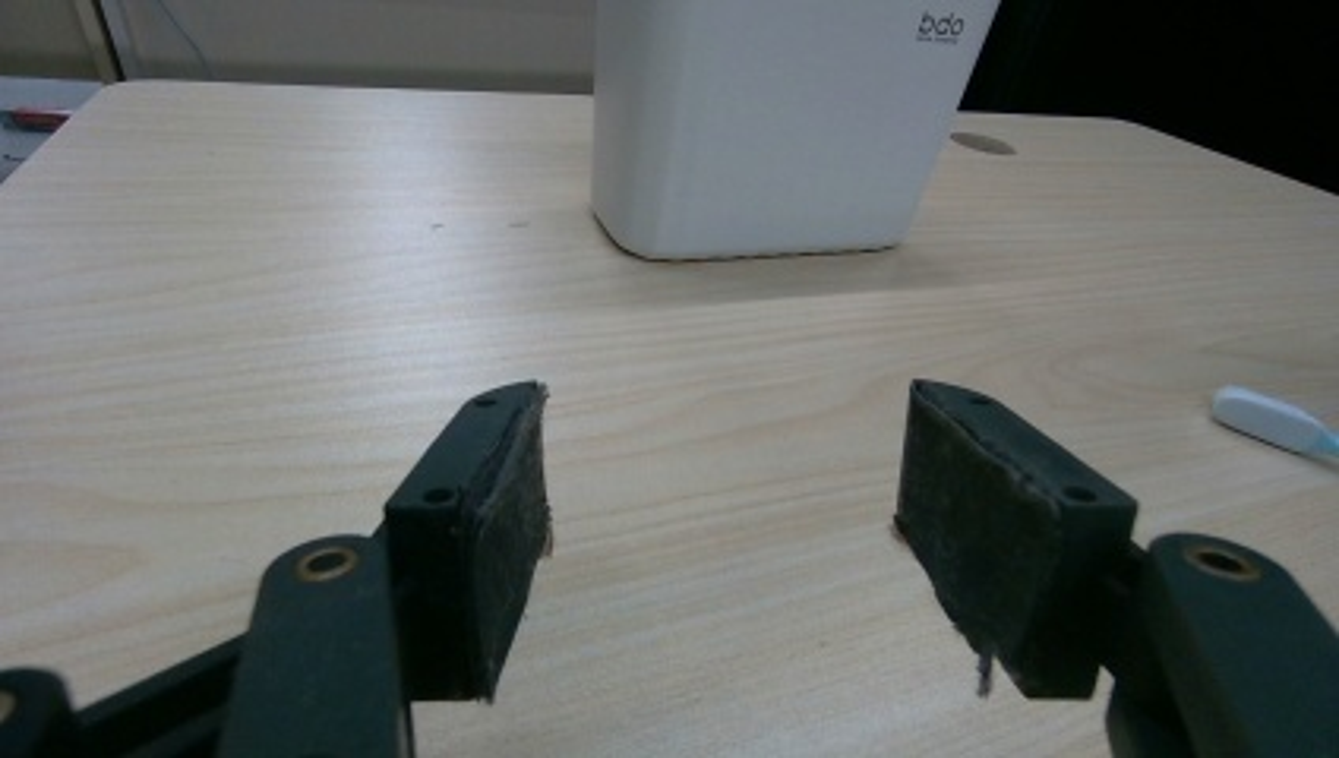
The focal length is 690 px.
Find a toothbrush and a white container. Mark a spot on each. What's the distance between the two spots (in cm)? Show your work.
Toothbrush: pixel (1258, 415), depth ≈ 23.1 cm
White container: pixel (778, 102), depth ≈ 24.7 cm
Difference in the image plane ≈ 19.6 cm
Depth difference = 24.7 − 23.1 = 1.6 cm
Straight-line distance = √(difference in the image plane² + depth difference²) = √(19.6² + 1.6²) = 19.7 cm
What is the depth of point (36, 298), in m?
0.20
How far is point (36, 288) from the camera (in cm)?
20.9
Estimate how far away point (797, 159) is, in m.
0.27
